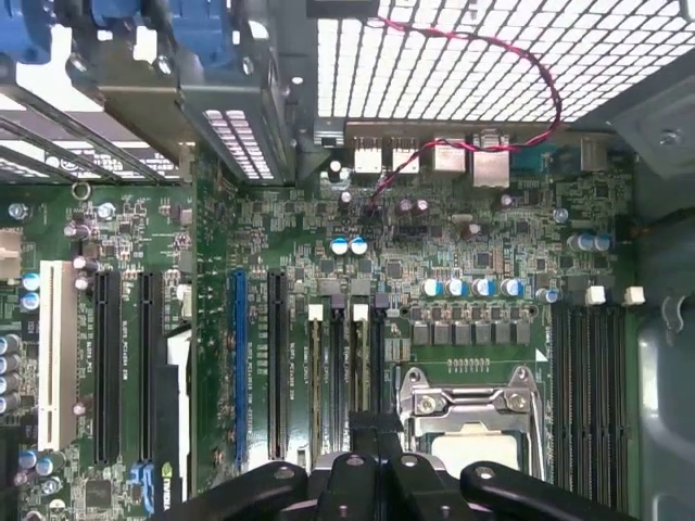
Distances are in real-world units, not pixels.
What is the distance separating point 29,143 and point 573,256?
24.6 centimetres

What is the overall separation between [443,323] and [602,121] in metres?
0.113

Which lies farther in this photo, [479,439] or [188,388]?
[479,439]

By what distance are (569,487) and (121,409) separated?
8.95 inches

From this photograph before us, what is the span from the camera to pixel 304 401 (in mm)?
212

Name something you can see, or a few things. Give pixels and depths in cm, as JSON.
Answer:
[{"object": "ram", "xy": [358, 370], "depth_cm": 21.3}, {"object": "motherboard", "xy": [434, 232], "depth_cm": 21.9}, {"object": "socket", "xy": [467, 407], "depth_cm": 21.2}]

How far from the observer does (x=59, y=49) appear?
101 millimetres

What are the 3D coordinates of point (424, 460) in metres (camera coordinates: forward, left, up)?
(0.117, -0.021, -0.053)

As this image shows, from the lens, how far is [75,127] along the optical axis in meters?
0.138

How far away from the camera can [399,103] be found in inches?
6.43

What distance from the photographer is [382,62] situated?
0.430ft

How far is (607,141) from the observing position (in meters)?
0.203

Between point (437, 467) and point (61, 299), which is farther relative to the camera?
point (61, 299)

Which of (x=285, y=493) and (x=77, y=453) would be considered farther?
(x=77, y=453)

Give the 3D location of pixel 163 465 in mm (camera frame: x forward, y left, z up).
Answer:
(141, 60, -65)

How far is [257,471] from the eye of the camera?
10.3 centimetres

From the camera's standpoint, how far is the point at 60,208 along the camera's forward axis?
0.208 metres

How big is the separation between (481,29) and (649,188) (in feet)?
0.511
